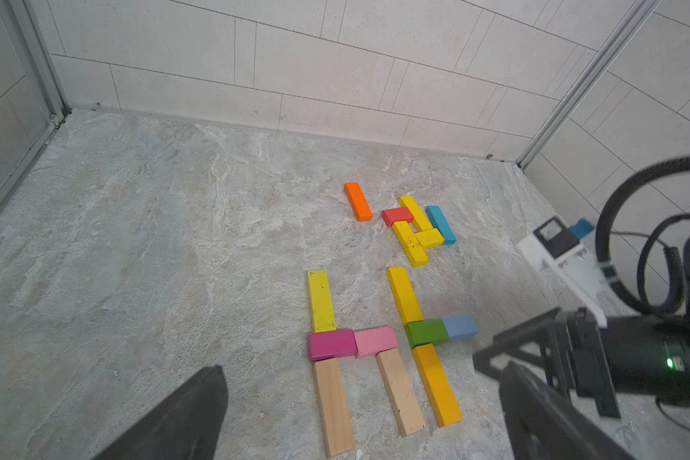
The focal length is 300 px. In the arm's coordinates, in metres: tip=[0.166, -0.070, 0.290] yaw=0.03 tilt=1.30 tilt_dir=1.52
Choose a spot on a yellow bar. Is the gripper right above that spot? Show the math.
Yellow bar: pixel (319, 284)
Spot straight below the gripper: below the image
Offset right in the image ≈ 0.016 m
Offset up in the image ≈ 0.206 m
Image right, in the arm's axes = (cos(yaw), sin(yaw)) = (cos(0.03), sin(0.03)) = (1.000, 0.030)
Image up, in the arm's axes = (-sin(yaw), cos(yaw)) = (-0.030, 1.000)
Move = offset right × image right + offset up × image up = 0.016 × (1.000, 0.030) + 0.206 × (-0.030, 1.000) = (0.010, 0.206) m
New position = tip + move = (0.166, -0.070) + (0.010, 0.206) = (0.176, 0.136) m
Distance to move = √(0.010² + 0.206²) = 0.206 m
Lined up (within 0.02 m)? 0.206 ≥ 0.02, so no
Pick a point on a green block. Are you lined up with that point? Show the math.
Green block: pixel (425, 331)
Spot straight below the gripper: below the image
Offset right in the image ≈ 0.177 m
Offset up in the image ≈ 0.163 m
Image right, in the arm's axes = (cos(yaw), sin(yaw)) = (cos(0.03), sin(0.03)) = (1.000, 0.030)
Image up, in the arm's axes = (-sin(yaw), cos(yaw)) = (-0.030, 1.000)
Move = offset right × image right + offset up × image up = 0.177 × (1.000, 0.030) + 0.163 × (-0.030, 1.000) = (0.172, 0.168) m
New position = tip + move = (0.166, -0.070) + (0.172, 0.168) = (0.338, 0.098) m
Distance to move = √(0.172² + 0.168²) = 0.240 m
Lined up (within 0.02 m)? 0.240 ≥ 0.02, so no
